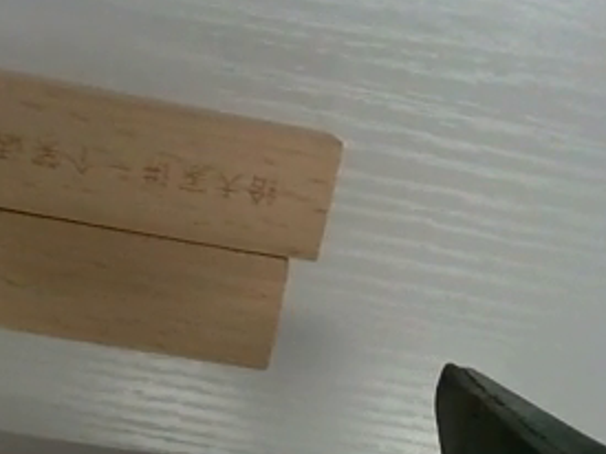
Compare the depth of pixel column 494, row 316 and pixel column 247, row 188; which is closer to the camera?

pixel column 247, row 188

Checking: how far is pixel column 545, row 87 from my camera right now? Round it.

~0.19 meters

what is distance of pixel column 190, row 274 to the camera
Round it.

~0.17 meters

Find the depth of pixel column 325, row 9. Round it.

~0.18 meters

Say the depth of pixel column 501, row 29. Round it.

~0.18 meters

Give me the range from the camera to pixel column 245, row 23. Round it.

~0.18 meters

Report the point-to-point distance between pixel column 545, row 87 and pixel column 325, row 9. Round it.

~0.05 meters

